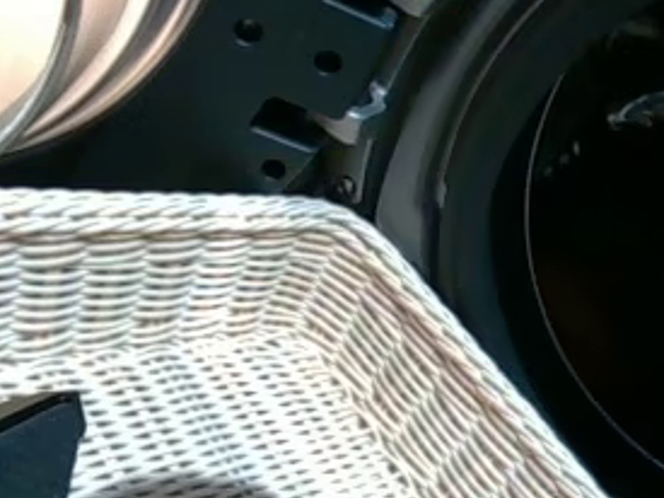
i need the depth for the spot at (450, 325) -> about 43.0 centimetres
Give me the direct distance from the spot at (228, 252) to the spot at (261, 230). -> about 1.7 centimetres
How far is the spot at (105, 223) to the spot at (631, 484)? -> about 30.4 centimetres
